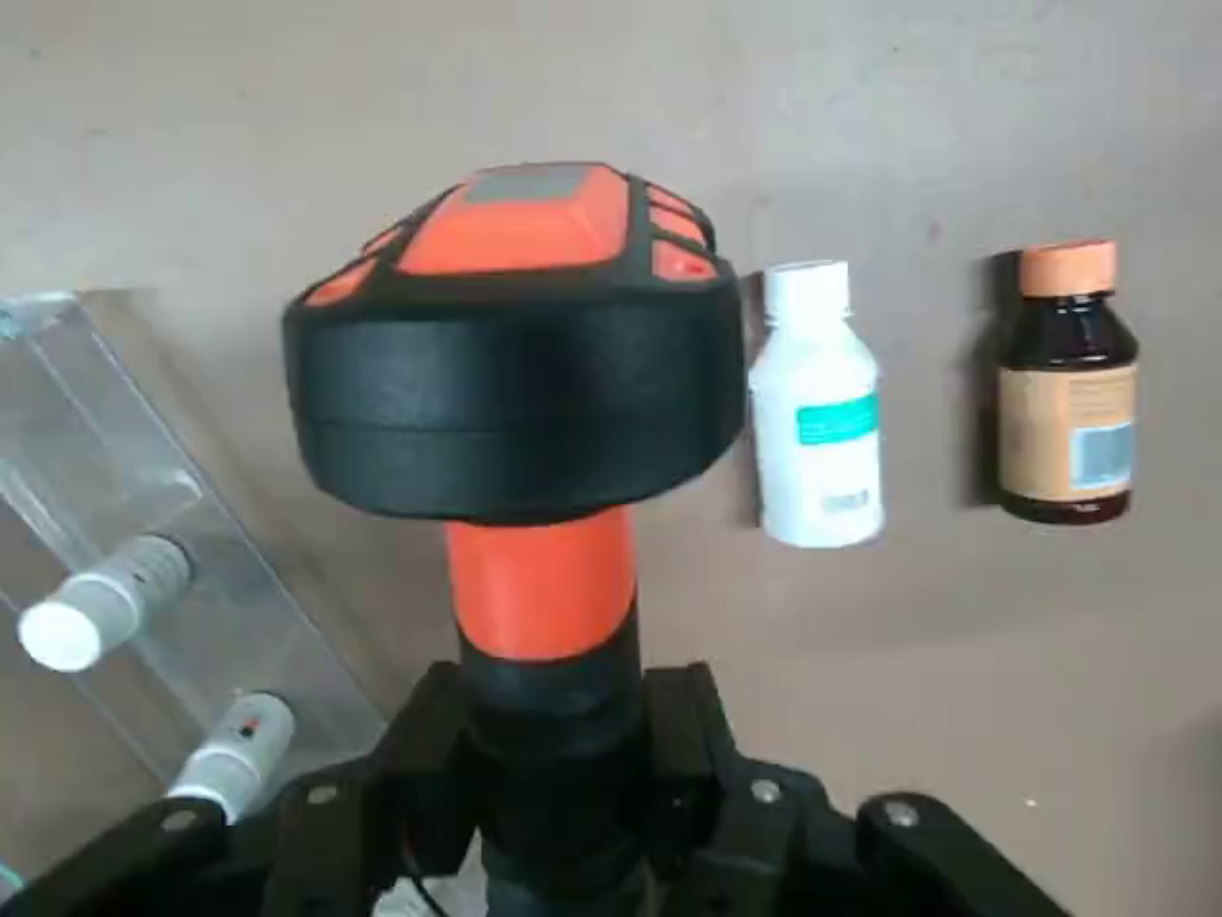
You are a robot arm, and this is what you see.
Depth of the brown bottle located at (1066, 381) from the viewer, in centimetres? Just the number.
25.5
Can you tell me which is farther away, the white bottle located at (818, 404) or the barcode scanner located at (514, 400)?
white bottle
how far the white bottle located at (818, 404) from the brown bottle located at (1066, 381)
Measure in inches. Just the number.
3.5
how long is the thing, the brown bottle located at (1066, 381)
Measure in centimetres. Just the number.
9.9
